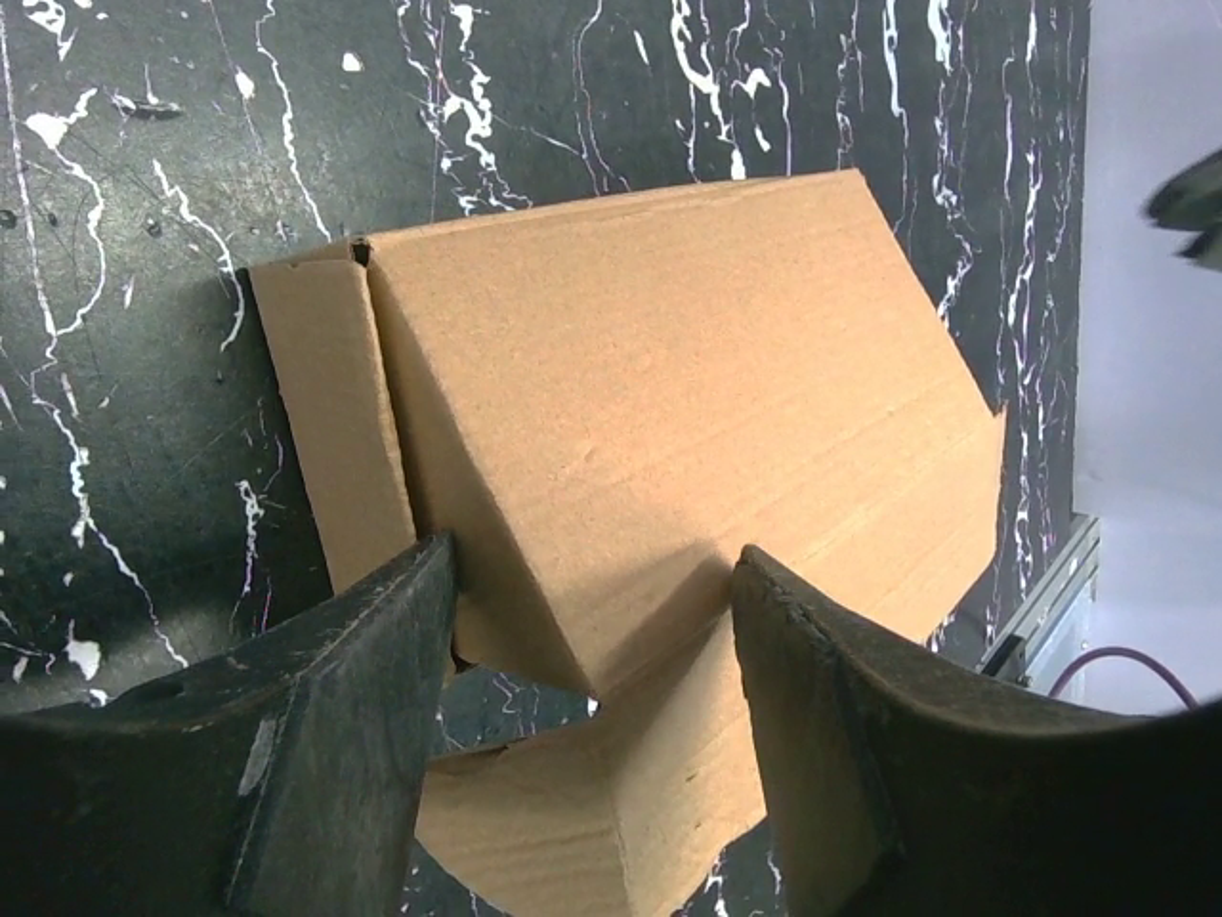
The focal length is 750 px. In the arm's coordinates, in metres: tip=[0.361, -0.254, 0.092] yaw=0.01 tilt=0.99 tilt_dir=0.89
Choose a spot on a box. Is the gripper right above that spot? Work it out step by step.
Box: at (621, 390)
Going straight down, the gripper lands at: (588, 558)
Gap right in the picture ≈ 0.010 m
Gap up in the picture ≈ 0.032 m
Picture right, in the arm's axes = (cos(yaw), sin(yaw)) = (cos(0.01), sin(0.01)) = (1.000, 0.010)
Picture up, in the arm's axes = (-sin(yaw), cos(yaw)) = (-0.010, 1.000)
Move = gap right × picture right + gap up × picture up = 0.010 × (1.000, 0.010) + 0.032 × (-0.010, 1.000) = (0.010, 0.032) m
Target = tip + move = (0.361, -0.254) + (0.010, 0.032) = (0.371, -0.222) m
Length of the move = √(0.010² + 0.032²) = 0.034 m
Lined up (within 0.02 m)? 0.034 ≥ 0.02, so no
